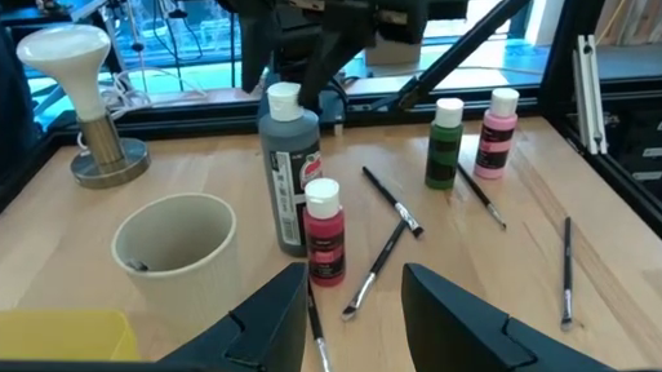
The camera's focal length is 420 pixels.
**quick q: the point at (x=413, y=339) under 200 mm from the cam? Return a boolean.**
true

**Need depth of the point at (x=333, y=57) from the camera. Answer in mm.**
326 mm

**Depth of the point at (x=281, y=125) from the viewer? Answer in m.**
0.328 m

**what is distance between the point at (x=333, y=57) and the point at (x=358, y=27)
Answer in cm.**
2.8 cm

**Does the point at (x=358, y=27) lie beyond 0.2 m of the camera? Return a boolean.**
true

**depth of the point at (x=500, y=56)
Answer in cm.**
312.5 cm

